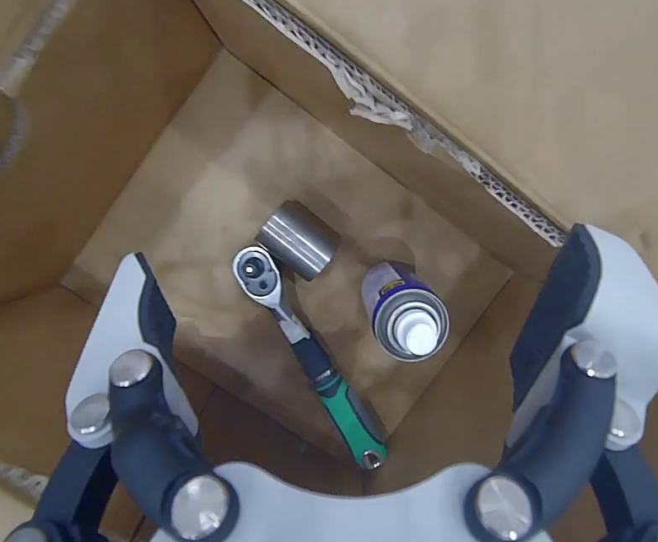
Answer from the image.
<question>For my depth test, please say which of the open cardboard box near (x=518, y=19) and the steel socket near (x=299, y=241) is the farther object.</question>
<answer>steel socket</answer>
<question>For my depth test, please say which of the tilted spray can near (x=408, y=313) and the green-handled ratchet near (x=302, y=340) is the farther object.</question>
<answer>green-handled ratchet</answer>
<question>For my depth test, please say which of the spot at pixel (x=364, y=80) and the spot at pixel (x=591, y=393) is the farther object.</question>
<answer>spot at pixel (x=364, y=80)</answer>
<question>For my depth test, please say which of the spot at pixel (x=303, y=85) and the spot at pixel (x=84, y=203) is the farther object.</question>
<answer>spot at pixel (x=84, y=203)</answer>
